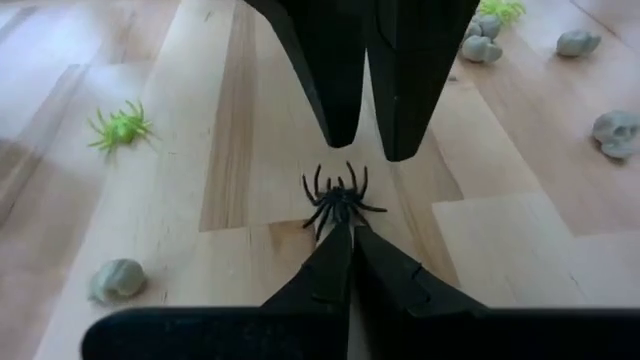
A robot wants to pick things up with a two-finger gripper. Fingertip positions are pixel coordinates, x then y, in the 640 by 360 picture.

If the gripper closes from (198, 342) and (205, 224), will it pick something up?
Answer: No

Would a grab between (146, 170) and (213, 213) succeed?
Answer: No

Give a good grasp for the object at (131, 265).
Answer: [[111, 336], [132, 242]]

